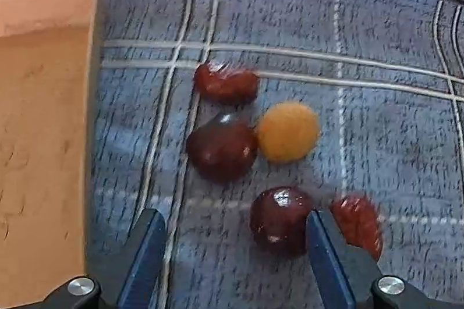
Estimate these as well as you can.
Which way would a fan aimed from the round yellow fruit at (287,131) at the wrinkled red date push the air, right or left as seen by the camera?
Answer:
right
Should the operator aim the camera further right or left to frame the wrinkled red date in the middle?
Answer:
right
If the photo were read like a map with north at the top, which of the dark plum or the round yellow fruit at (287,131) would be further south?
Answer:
the dark plum
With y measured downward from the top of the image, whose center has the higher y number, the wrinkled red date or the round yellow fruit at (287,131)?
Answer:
the wrinkled red date
